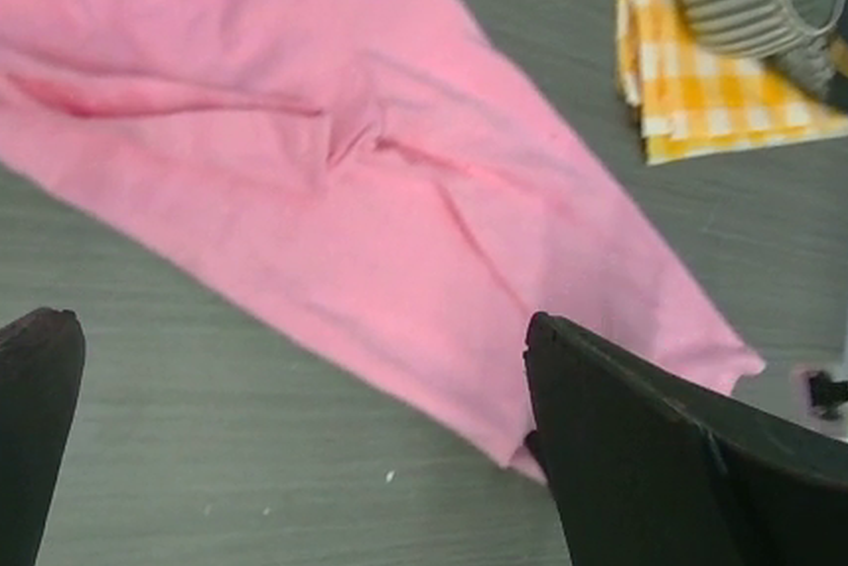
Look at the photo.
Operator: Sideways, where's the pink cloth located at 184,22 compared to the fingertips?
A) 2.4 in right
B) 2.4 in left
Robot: B
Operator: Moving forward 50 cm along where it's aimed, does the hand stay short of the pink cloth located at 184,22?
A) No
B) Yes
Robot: A
